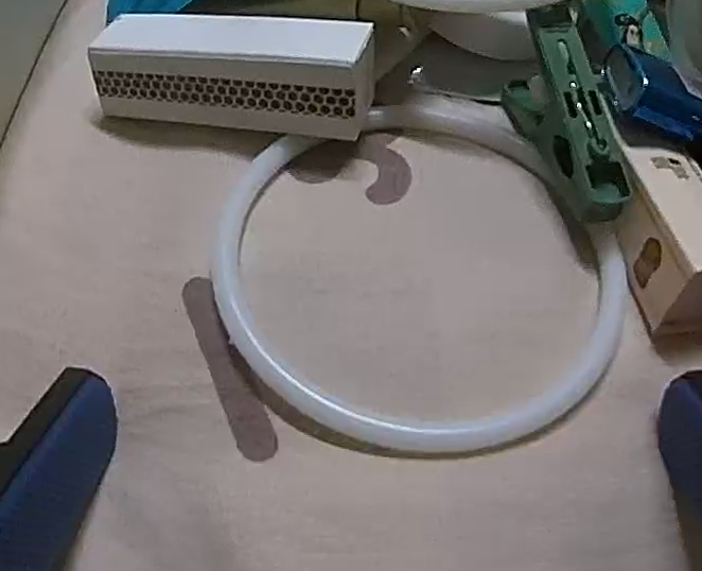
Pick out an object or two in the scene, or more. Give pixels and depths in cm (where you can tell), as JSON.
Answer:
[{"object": "green clip", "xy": [576, 134], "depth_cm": 12.1}, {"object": "beige carton", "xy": [692, 251], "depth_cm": 10.6}, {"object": "white plastic ring", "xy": [221, 282]}]

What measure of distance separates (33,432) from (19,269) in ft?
0.149

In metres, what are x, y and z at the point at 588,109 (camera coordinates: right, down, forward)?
(0.048, -0.034, 0.121)

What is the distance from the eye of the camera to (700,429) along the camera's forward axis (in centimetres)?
9.0

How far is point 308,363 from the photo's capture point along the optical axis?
111 millimetres

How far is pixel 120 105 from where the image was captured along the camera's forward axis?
14.2 centimetres

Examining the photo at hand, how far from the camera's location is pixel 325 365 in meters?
0.111

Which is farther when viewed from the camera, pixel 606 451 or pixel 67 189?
pixel 67 189

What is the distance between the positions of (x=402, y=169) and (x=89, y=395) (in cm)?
7.8

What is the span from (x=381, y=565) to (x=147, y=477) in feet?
0.127

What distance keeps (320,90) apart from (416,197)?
2.9 cm

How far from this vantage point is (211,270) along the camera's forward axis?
119 mm

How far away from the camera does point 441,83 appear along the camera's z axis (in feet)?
0.502

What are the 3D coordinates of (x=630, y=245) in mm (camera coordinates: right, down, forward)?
(56, -7, 122)

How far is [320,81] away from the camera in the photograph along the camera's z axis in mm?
126

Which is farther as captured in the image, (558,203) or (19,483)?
(558,203)

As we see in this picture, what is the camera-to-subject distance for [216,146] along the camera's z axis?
0.139 metres

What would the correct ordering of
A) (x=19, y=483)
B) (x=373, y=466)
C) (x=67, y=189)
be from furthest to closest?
(x=67, y=189)
(x=373, y=466)
(x=19, y=483)
